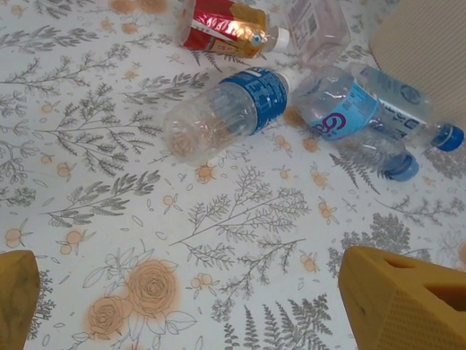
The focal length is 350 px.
distance from fingertips to the blue-labelled bottle seen at column 234, row 109? Roughly is fine.
About 245 mm.
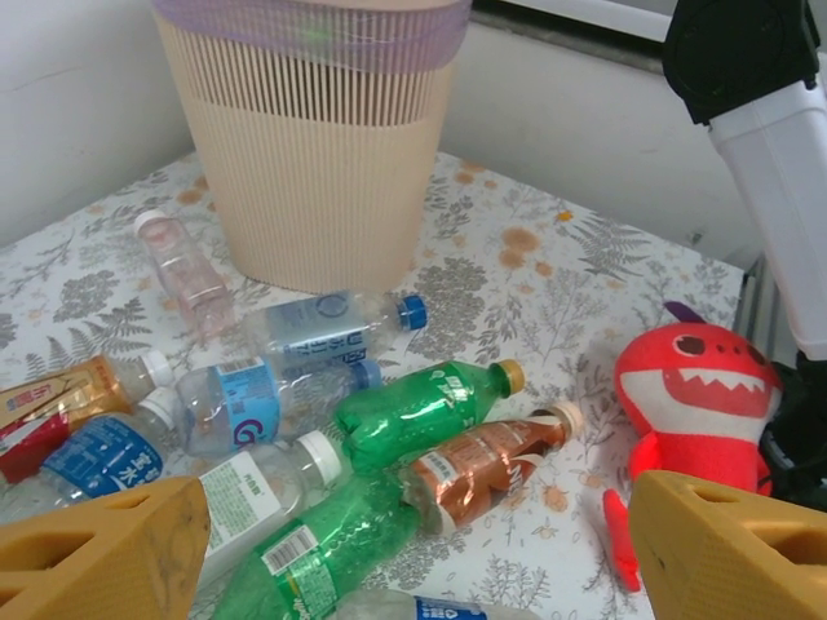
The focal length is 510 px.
distance from fingertips to the yellowish cap seen at column 512, row 368? Roughly is fine.
About 349 mm.
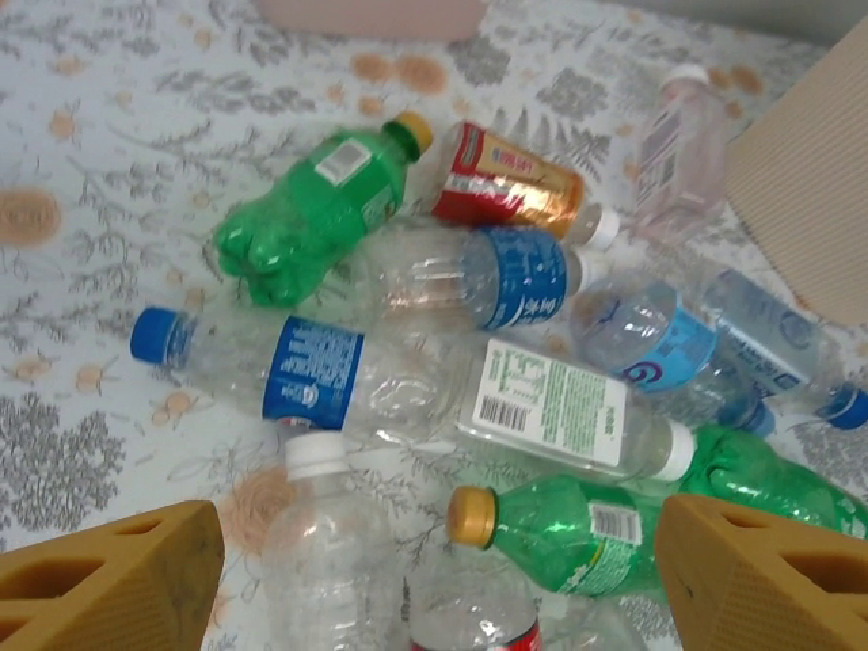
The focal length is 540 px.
distance from fingertips to the white cap seen at column 318, row 453? Roughly is fine.
About 180 mm.
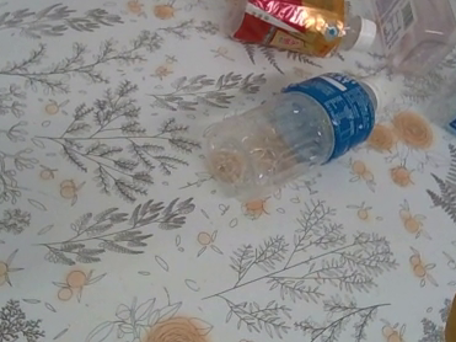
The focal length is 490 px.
distance from fingertips to the blue-labelled bottle seen at column 268, row 147? Roughly is fine.
About 293 mm.
